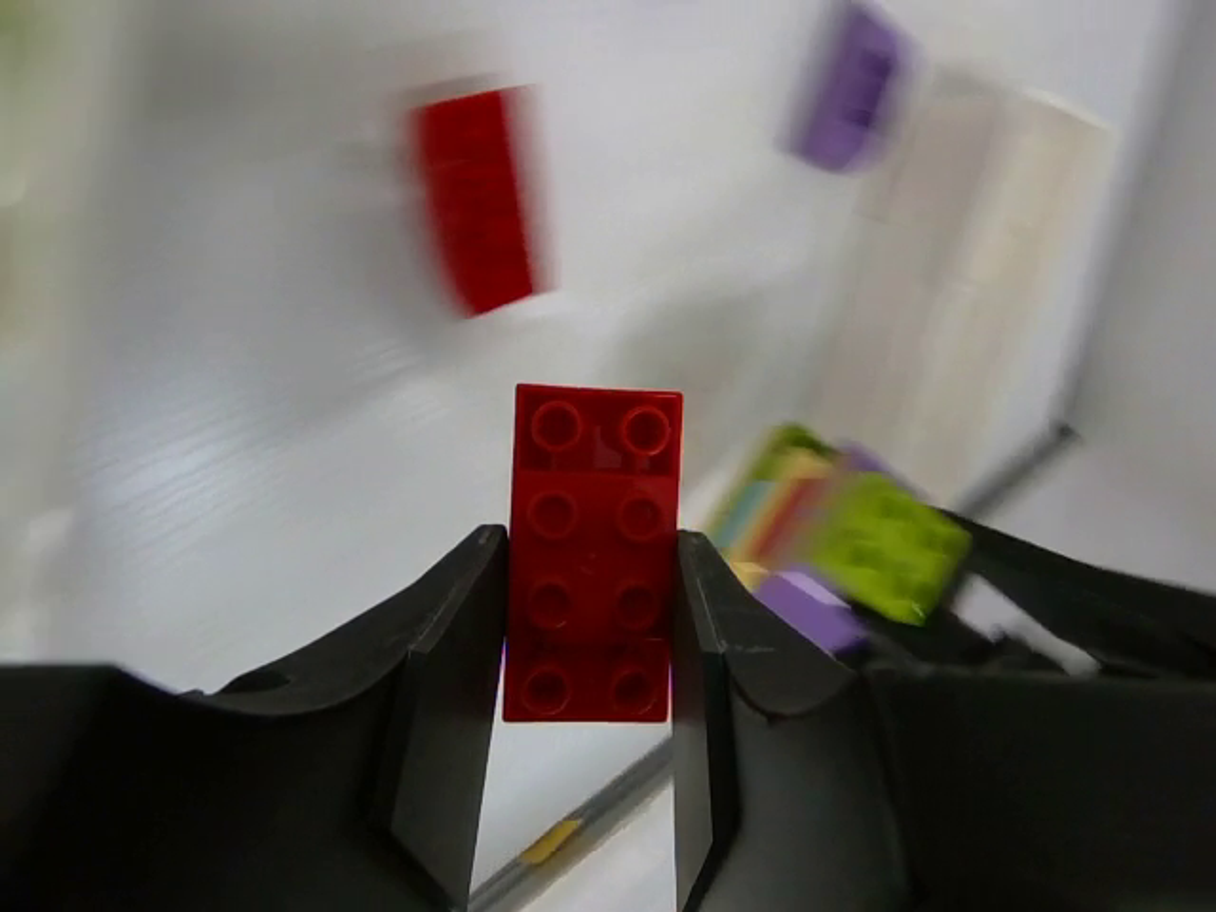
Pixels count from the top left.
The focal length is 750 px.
If a caption for this image read 'the lime green lego at (884, 546) is on the left, the red lego at (597, 451) is on the right', would the caption contain an error?

yes

Which side edge of the image does the red lego at (597, 451) manage to be nearer to than the lime green lego at (884, 546), right or left?

left

